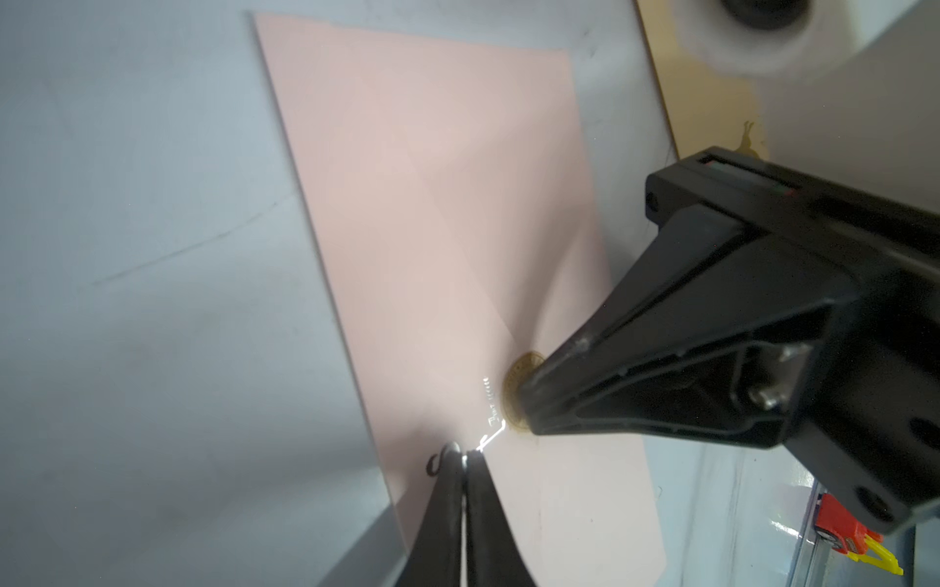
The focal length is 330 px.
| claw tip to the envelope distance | 73 mm |
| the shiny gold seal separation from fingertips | 28 mm |
